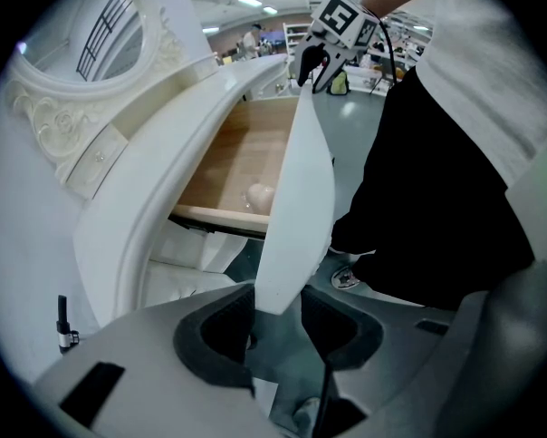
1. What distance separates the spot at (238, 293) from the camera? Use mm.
75
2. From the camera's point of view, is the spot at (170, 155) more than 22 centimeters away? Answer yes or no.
No
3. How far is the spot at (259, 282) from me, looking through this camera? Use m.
0.094
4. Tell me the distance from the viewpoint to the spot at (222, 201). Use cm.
25.5
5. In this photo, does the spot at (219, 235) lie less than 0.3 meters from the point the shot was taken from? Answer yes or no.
Yes
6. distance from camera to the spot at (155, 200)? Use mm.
105
